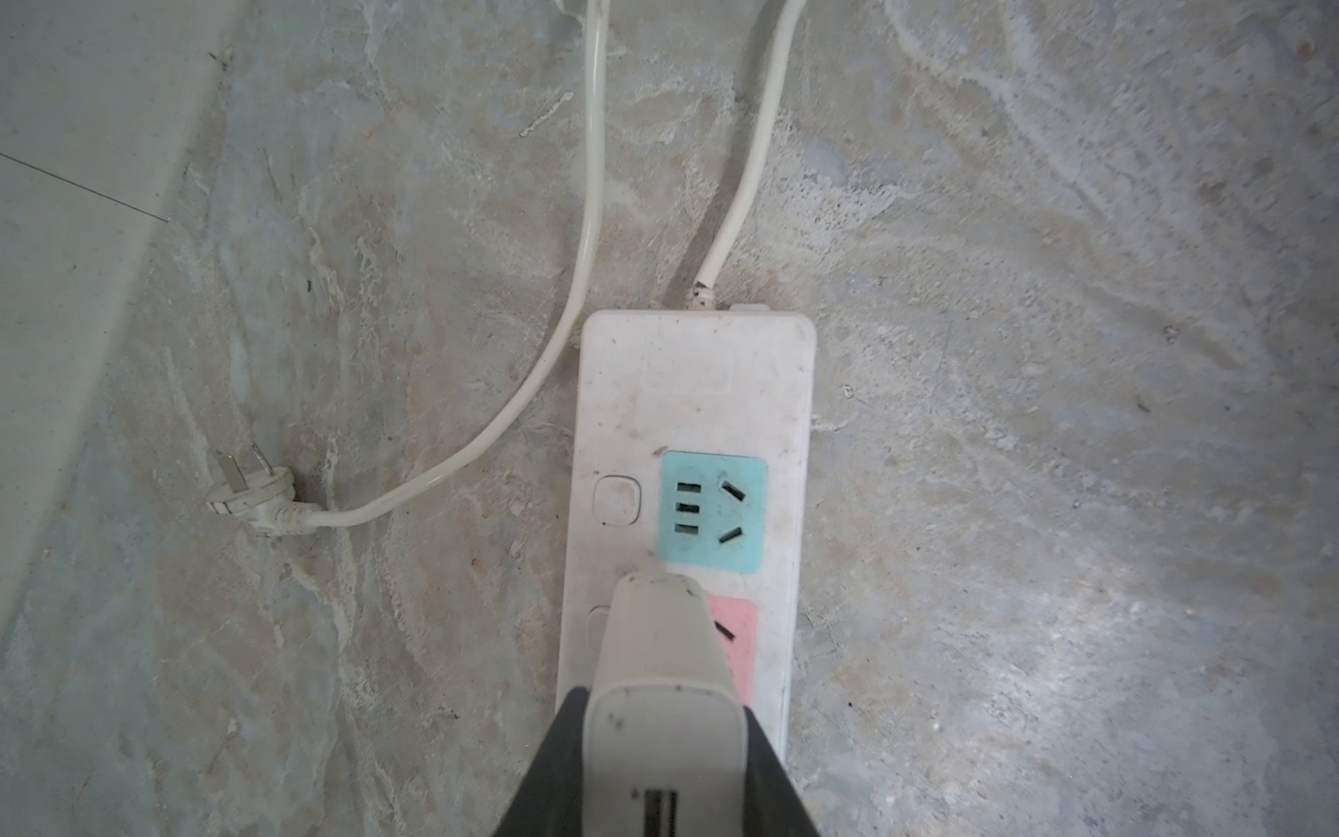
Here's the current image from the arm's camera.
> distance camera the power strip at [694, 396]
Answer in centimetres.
Somewhere near 15.3 centimetres.
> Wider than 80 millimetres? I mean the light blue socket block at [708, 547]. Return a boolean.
False
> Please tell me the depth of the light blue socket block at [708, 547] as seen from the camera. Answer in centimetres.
It's about 15.1 centimetres away.
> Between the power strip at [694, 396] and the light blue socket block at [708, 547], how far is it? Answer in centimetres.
Approximately 4.6 centimetres.
